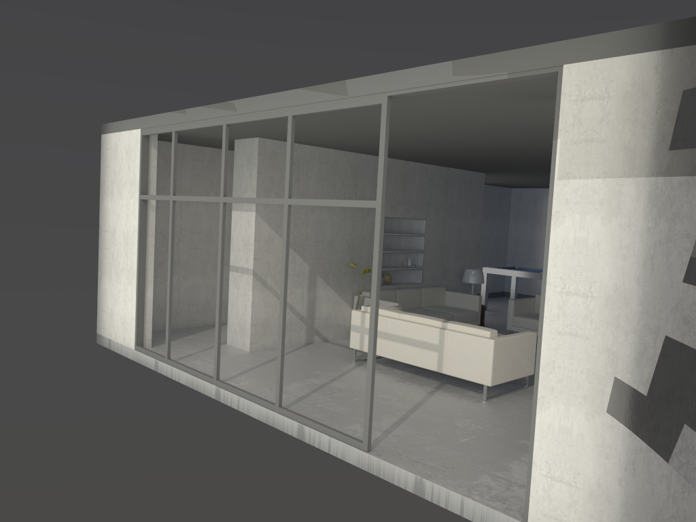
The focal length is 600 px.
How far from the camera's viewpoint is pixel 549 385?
324 cm

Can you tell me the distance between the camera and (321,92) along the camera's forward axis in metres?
4.54

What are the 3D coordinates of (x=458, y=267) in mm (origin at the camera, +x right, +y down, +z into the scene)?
(1804, 105, 9844)

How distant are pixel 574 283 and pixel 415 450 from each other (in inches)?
73.2

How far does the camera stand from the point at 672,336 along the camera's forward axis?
2.79m

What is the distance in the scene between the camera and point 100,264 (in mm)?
7554

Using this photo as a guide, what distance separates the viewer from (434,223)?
30.5ft

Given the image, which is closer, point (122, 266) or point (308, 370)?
point (308, 370)

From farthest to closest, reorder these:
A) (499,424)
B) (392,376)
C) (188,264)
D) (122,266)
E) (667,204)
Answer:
(188,264) > (122,266) > (392,376) > (499,424) > (667,204)

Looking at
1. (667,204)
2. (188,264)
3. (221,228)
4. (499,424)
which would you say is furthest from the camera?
(188,264)

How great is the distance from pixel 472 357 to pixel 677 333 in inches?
118

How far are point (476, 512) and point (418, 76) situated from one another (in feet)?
8.90

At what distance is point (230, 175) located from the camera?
861 cm

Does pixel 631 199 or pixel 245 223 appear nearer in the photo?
pixel 631 199

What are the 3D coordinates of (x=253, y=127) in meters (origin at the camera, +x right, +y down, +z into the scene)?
(-0.96, -1.36, 6.12)

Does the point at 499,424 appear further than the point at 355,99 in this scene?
Yes

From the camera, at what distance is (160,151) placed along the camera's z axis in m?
7.83

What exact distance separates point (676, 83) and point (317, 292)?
5479 mm

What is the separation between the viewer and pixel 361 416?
5015 millimetres

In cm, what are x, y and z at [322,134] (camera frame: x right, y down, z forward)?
(-27, -134, 640)

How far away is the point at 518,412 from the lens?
5.35 m

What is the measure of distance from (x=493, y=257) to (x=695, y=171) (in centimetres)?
1093

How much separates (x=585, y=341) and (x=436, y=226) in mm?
6319
